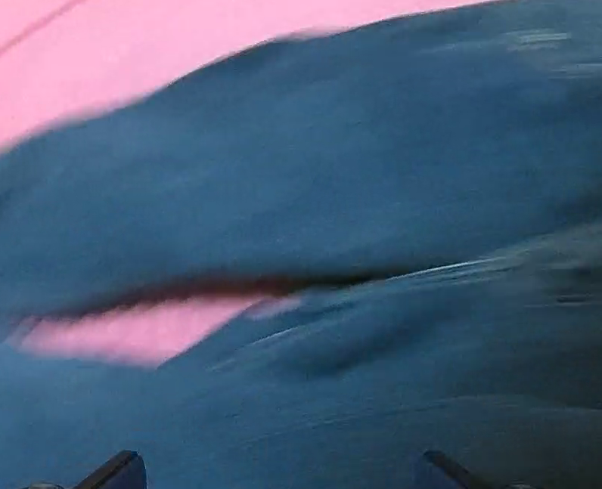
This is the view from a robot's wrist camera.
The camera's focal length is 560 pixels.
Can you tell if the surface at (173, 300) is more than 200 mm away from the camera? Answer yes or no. yes
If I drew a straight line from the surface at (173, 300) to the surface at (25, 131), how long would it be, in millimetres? ~287 mm
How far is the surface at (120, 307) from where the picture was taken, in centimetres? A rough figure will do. The surface at (120, 307) sits about 31 cm away.
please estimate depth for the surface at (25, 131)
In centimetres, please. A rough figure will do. 48 cm from the camera.
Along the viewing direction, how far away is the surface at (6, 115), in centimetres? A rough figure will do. About 51 cm.
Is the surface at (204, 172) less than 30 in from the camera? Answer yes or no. yes
